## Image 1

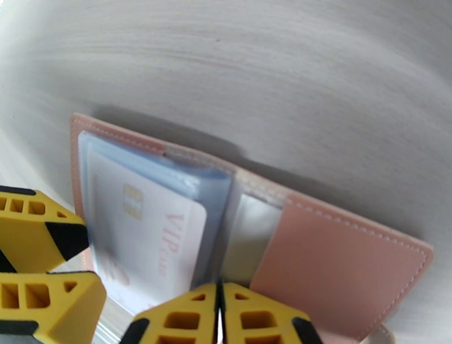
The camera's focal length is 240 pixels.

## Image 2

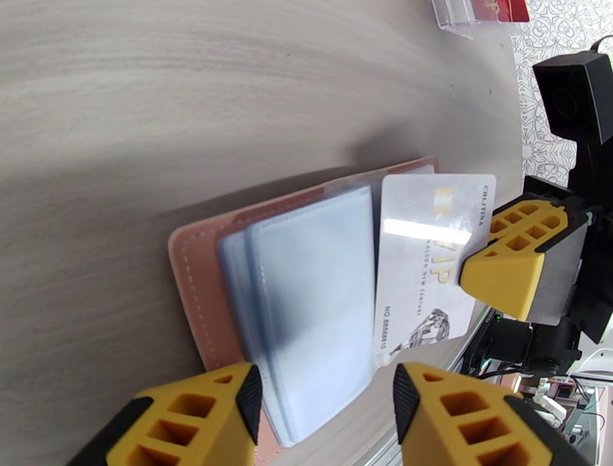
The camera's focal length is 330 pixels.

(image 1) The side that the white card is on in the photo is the left.
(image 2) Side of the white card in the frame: right.
